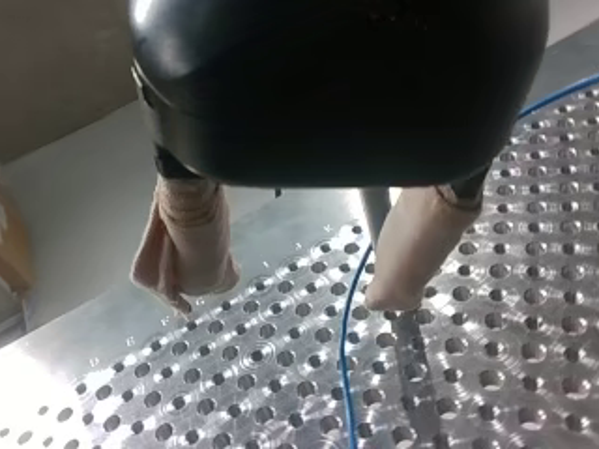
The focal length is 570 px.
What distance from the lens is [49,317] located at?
4.722 feet

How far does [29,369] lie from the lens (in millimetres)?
291

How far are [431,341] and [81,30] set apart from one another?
2241 mm

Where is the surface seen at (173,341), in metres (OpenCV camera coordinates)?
(-0.062, 0.058, 0.277)

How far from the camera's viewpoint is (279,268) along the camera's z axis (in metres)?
0.297

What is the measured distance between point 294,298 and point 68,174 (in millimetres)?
1972

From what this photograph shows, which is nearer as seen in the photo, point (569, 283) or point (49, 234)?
point (569, 283)

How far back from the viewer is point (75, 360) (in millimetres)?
286

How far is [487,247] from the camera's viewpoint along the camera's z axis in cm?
26.9

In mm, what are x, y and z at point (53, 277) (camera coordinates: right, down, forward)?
(-695, 151, 1578)

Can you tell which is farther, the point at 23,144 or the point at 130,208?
the point at 23,144

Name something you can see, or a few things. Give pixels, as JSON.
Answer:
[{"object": "blue cable", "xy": [343, 373]}]

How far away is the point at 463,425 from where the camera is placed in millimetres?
206

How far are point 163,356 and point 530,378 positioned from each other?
0.162 m

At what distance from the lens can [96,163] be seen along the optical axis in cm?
204.9

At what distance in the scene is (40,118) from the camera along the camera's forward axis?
7.293 feet

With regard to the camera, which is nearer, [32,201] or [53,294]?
[53,294]

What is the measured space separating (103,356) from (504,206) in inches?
8.42
